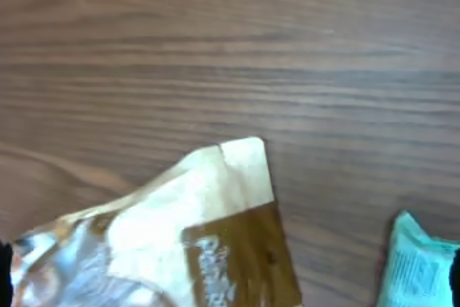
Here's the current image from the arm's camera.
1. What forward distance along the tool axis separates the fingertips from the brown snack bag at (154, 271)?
4.9 in.
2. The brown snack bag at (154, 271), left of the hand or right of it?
Left.
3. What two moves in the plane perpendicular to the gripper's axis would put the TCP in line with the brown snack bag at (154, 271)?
2.2 in to the left; 5.1 in down.
